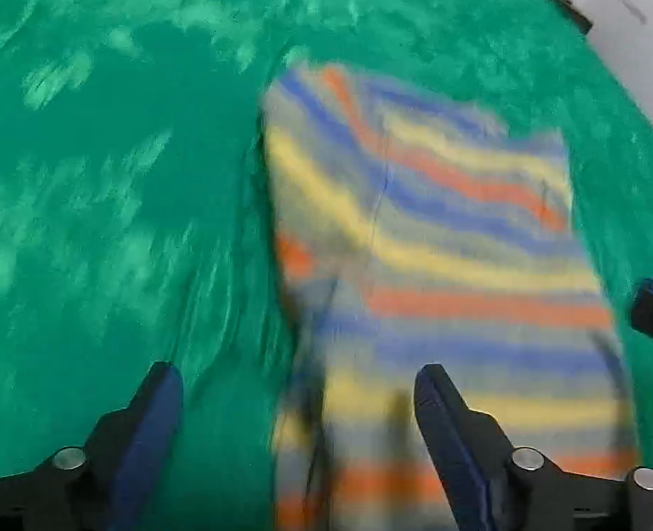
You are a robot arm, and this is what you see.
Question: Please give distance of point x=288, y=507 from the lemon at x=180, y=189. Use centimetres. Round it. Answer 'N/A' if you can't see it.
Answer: N/A

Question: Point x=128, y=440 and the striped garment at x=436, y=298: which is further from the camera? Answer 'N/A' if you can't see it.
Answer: The striped garment at x=436, y=298.

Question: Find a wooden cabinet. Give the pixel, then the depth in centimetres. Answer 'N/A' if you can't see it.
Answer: N/A

